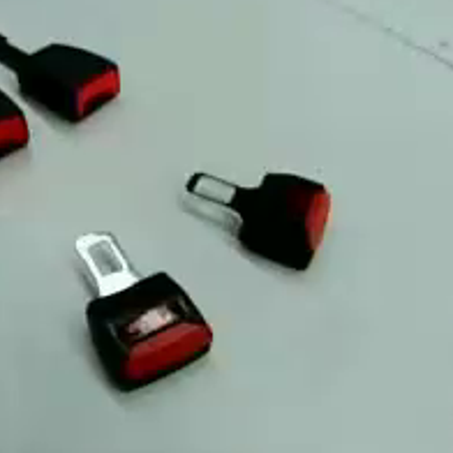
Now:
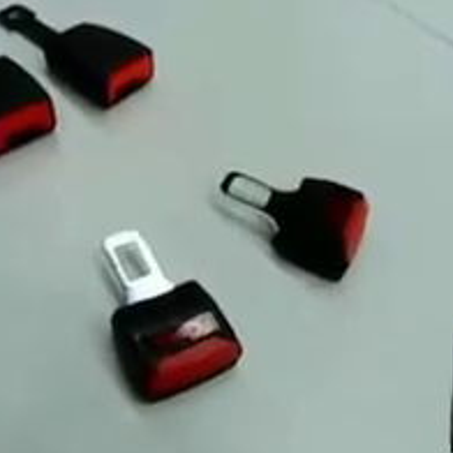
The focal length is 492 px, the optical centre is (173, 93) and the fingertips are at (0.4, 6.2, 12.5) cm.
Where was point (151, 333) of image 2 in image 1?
[124, 323]
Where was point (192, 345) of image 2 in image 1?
[165, 333]
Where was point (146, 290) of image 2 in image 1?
[118, 283]
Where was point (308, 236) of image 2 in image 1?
[272, 229]
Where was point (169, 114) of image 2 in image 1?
[137, 123]
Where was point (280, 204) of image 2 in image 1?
[244, 200]
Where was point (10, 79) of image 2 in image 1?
out of view
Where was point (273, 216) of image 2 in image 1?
[238, 211]
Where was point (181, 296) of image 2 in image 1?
[152, 288]
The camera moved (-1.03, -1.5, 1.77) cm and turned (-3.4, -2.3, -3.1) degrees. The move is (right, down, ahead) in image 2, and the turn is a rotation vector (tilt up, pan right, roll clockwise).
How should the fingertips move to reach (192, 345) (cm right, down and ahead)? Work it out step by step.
Match in image 1: (165, 333)
Lens distortion: too large to triangulate
Depth ≈ 20.0 cm
Right of the camera ≈ 0.9 cm
Down from the camera ≈ 11.3 cm
Offset = (right, down, depth) − fingertips = (0.9, 11.3, 20.0) − (0.4, 6.2, 12.5) = (0.5, 5.1, 7.5) cm
Between the fingers? no
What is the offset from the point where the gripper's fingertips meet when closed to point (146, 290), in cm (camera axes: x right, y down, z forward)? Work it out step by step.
Match in image 1: (118, 283)
Lens distortion: large, but it mostly cancels out here
Corrected for the turn = (118, 283) rotated by (3.4, 2.3, 3.1) degrees = (130, 247)
Shift in y = 247 − 290 = -43 px
Pixels from centre = 247 − 93 = 154 px
Depth = (focal length × move down − pixels from centre × move ahead) / shift = (492 × (-1.5) − 154 × 1.77) / (-43) = (-738 − 272.58) / (-43) = -1010.58 / (-43) = 23.5 cm
Right of the camera ≈ -1.3 cm
Down from the camera ≈ 10.0 cm
Offset = (right, down, depth) − fingertips = (-1.3, 10.0, 23.5) − (0.4, 6.2, 12.5) = (-1.7, 3.8, 11.0) cm
Between the fingers? no
